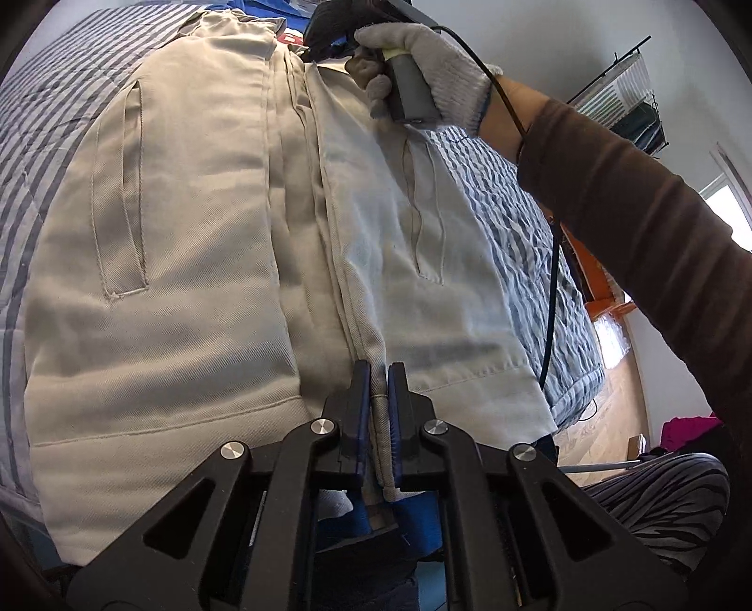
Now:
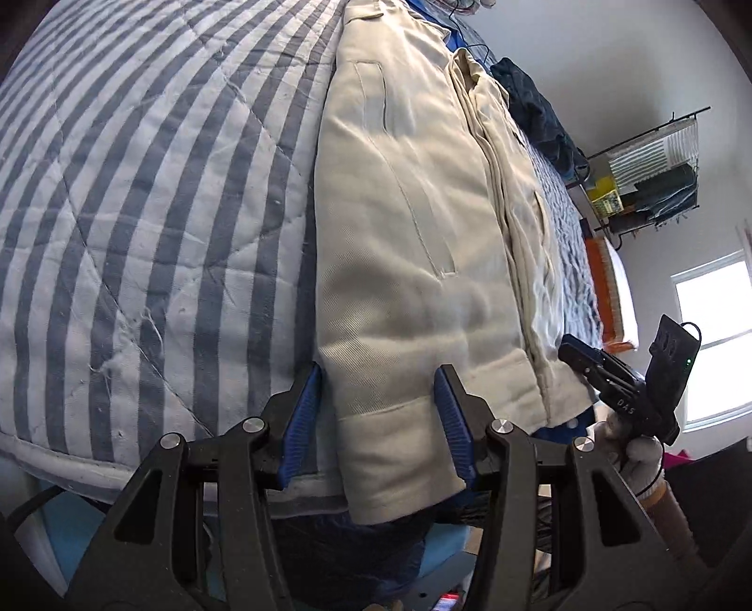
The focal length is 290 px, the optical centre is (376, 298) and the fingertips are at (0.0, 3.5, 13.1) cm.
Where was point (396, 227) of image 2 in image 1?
[70, 255]
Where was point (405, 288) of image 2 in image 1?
[61, 323]
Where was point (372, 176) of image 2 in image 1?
[66, 206]
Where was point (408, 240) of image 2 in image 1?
[81, 266]
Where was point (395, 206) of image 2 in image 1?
[75, 231]
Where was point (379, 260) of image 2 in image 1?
[40, 299]
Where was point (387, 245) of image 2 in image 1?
[56, 280]
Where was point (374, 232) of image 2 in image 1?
[49, 270]
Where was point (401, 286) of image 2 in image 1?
[56, 322]
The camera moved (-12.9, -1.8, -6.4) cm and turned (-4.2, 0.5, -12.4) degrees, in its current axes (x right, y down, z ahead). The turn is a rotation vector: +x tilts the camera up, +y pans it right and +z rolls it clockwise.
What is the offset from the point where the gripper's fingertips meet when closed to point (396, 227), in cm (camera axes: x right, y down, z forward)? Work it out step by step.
Match in image 1: (70, 255)
Lens distortion: too large to triangulate
Estimated depth ≈ 12.6 cm
Right of the camera = (x - centre x) * depth / focal length = (396 - 376) * 12.6 / 290 = 0.9 cm
Down from the camera = (y - centre y) * depth / focal length = (227 - 298) * 12.6 / 290 = -3.1 cm
From the fingertips = (right, down, depth) - fingertips = (0.9, -3.1, 12.6) - (0.0, 3.5, 13.1) = (0.9, -6.6, -0.5) cm
Would closing now pinch that exact spot? no
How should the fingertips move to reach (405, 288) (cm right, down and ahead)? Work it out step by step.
Match in image 1: (61, 323)
Lens distortion: too large to triangulate
Estimated depth ≈ 11.8 cm
Right of the camera = (x - centre x) * depth / focal length = (405 - 376) * 11.8 / 290 = 1.2 cm
Down from the camera = (y - centre y) * depth / focal length = (288 - 298) * 11.8 / 290 = -0.4 cm
From the fingertips = (right, down, depth) - fingertips = (1.2, -0.4, 11.8) - (0.0, 3.5, 13.1) = (1.2, -3.9, -1.3) cm
Would closing now pinch that exact spot? no
